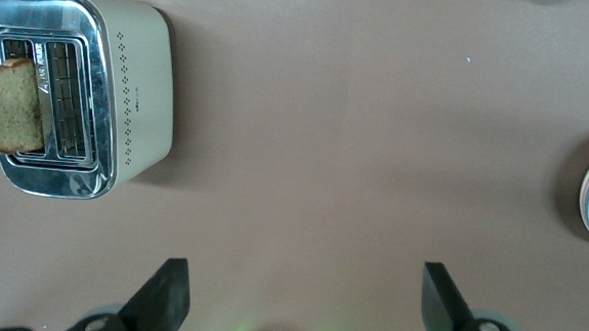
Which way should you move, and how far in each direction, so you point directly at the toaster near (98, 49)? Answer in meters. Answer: The offset is 0.255 metres left and 0.132 metres up.
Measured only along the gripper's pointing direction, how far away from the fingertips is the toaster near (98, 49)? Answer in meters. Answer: Approximately 0.298 metres.
